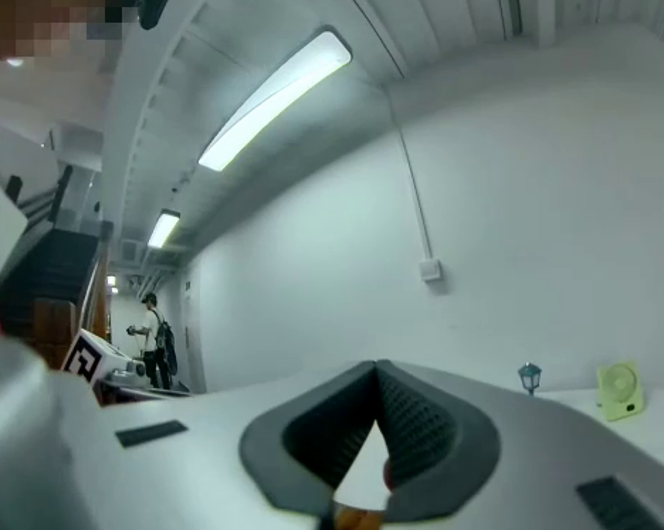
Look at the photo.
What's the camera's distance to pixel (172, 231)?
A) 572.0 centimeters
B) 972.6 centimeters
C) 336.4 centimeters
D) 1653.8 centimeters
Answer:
C
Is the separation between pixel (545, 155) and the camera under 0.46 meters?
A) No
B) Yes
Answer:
A
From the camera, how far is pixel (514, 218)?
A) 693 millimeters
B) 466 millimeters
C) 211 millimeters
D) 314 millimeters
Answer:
A
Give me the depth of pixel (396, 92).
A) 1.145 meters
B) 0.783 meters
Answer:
A
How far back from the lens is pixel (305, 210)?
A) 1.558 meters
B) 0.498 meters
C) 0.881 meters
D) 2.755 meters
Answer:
A
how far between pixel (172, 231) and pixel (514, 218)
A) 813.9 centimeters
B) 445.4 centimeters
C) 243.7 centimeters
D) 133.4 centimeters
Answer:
B
